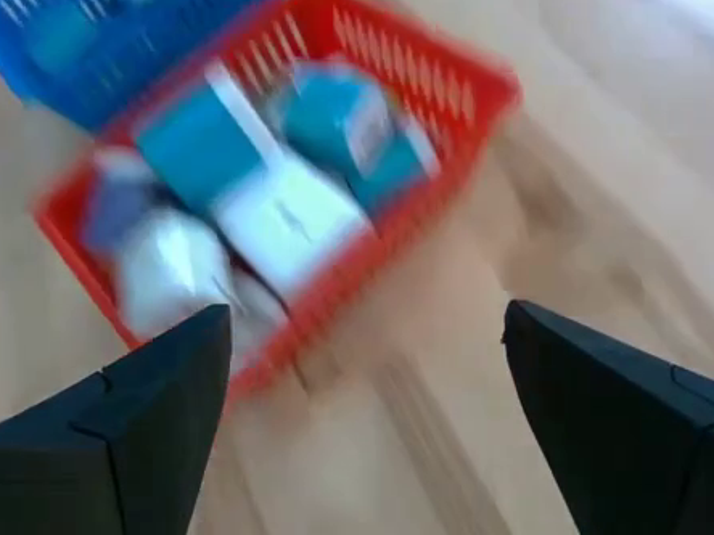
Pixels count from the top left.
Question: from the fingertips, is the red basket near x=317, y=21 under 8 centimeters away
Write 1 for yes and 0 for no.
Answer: 0

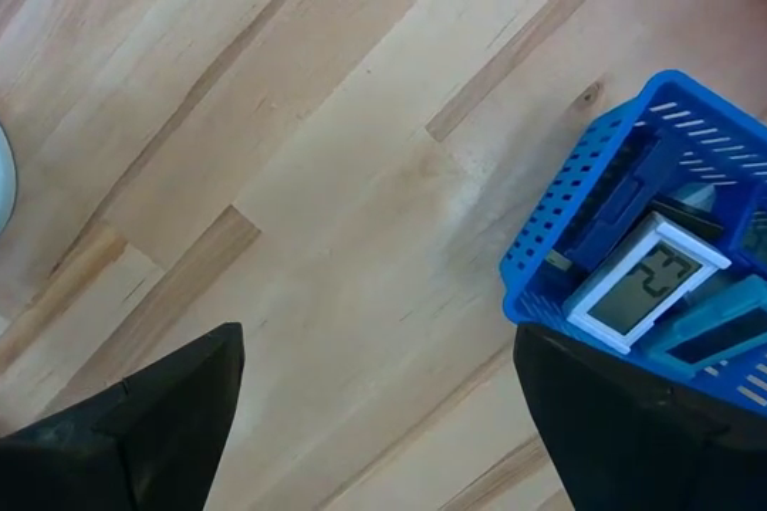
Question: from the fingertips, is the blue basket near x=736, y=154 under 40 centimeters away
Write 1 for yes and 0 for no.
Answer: 1

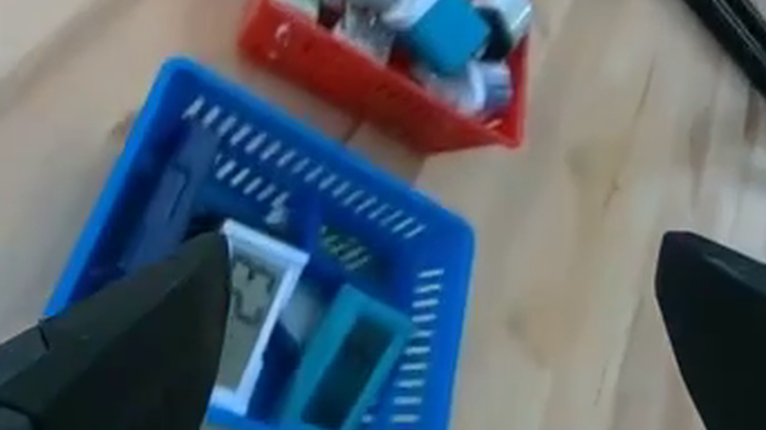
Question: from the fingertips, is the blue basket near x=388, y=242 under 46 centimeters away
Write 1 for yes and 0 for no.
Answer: 1

